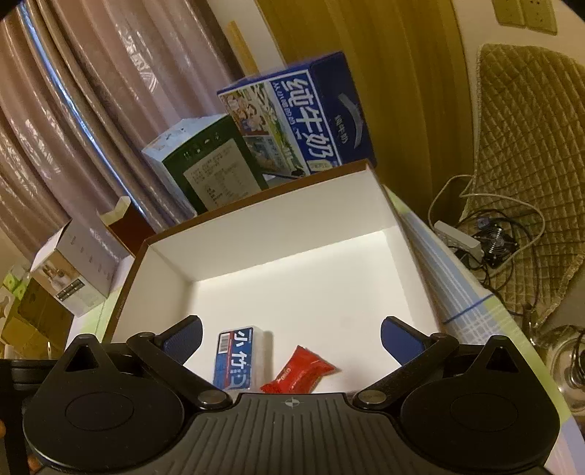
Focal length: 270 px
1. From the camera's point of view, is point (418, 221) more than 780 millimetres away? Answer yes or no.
no
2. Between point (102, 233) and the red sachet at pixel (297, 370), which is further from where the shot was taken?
point (102, 233)
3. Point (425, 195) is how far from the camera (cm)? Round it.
74 centimetres
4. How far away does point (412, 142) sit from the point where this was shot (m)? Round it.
0.62 metres
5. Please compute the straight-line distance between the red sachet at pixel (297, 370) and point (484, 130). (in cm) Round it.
70 centimetres
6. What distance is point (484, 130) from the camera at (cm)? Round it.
52 centimetres
